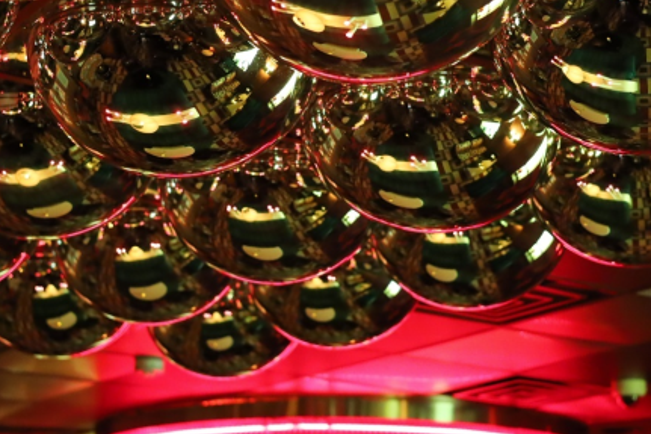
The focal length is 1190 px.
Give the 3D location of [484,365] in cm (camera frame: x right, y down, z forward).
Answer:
(80, 75, 601)

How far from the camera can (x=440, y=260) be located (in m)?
1.17

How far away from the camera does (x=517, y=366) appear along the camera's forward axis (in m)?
5.97

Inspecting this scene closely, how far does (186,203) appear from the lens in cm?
111

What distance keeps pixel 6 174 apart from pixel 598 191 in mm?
518

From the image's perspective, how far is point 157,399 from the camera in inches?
285

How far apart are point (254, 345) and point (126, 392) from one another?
5.53 meters

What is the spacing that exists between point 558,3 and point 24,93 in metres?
0.50

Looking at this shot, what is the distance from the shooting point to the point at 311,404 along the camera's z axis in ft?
23.5

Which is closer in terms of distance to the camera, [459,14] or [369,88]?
[459,14]

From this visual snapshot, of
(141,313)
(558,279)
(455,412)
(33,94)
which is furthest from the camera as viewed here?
(455,412)

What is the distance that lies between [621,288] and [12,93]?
3.60 meters

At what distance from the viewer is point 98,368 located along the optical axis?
6077 mm

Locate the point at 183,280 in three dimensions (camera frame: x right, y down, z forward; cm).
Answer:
(-15, 7, 128)

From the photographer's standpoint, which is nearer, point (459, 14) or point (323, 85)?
point (459, 14)

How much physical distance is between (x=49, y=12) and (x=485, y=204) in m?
0.37

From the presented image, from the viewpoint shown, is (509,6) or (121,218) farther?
(121,218)

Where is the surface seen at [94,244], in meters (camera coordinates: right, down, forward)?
(-0.24, 0.03, 1.26)

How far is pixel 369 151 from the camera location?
92 cm

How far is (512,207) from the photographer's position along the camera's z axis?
38.2 inches

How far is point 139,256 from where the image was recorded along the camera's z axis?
49.5 inches

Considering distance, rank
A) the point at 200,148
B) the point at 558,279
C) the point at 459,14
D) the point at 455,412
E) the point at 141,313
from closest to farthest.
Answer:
the point at 459,14
the point at 200,148
the point at 141,313
the point at 558,279
the point at 455,412

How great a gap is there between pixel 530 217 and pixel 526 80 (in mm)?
432
